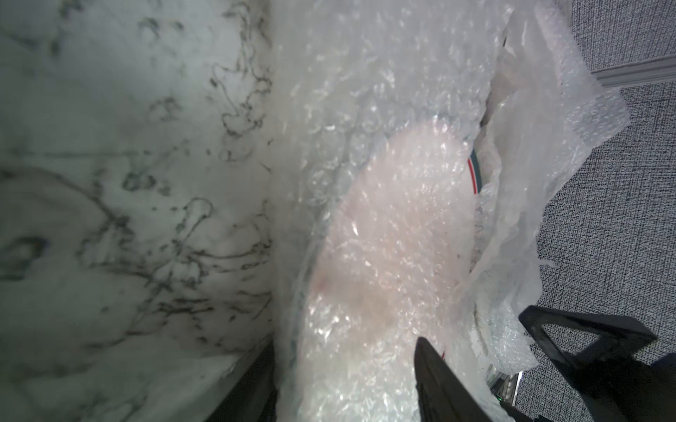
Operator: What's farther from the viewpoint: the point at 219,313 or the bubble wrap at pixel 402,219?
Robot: bubble wrap at pixel 402,219
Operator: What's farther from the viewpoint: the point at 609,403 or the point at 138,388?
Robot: point at 609,403
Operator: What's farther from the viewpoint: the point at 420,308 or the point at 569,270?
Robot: point at 569,270
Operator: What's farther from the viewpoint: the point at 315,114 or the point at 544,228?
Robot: point at 544,228
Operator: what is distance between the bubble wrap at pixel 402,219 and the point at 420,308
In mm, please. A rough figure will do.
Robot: 61
